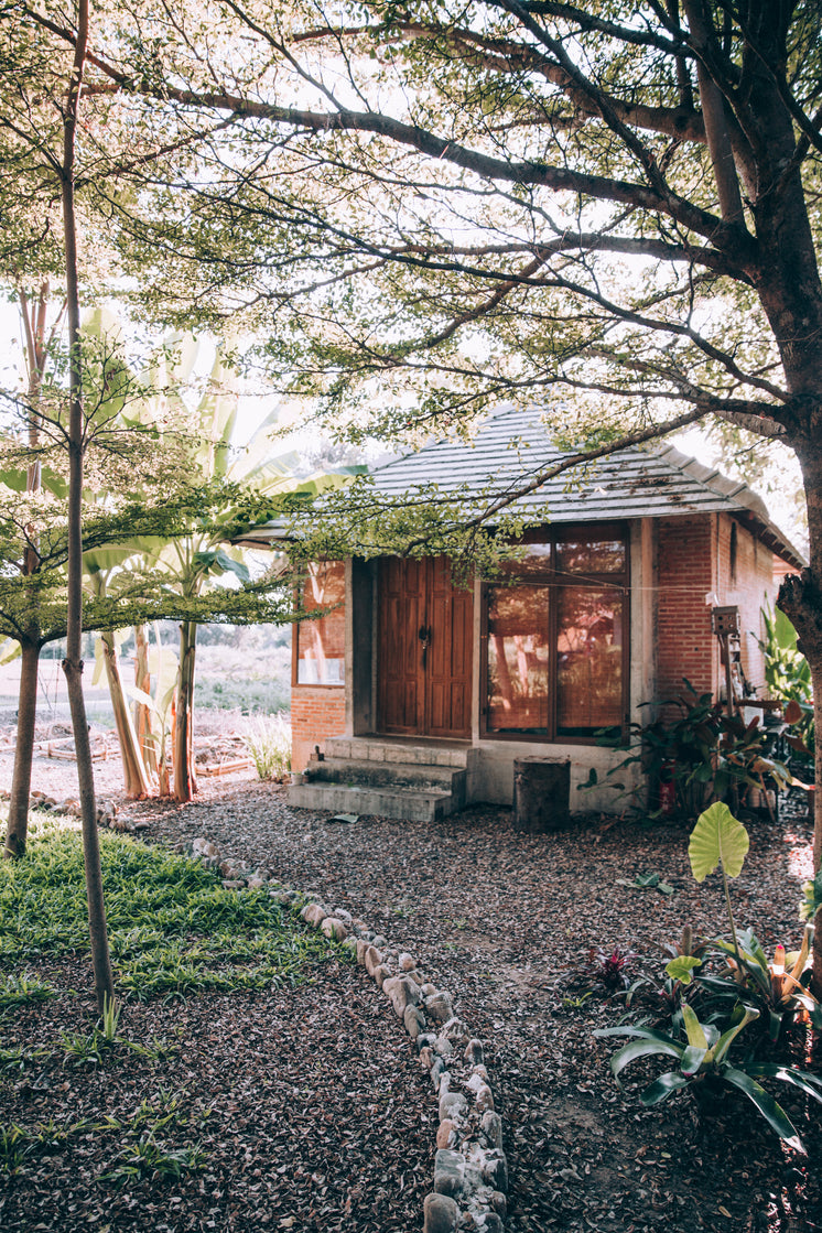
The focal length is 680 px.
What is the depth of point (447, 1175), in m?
2.37
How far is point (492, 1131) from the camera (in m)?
2.66
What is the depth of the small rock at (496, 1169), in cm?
245.1
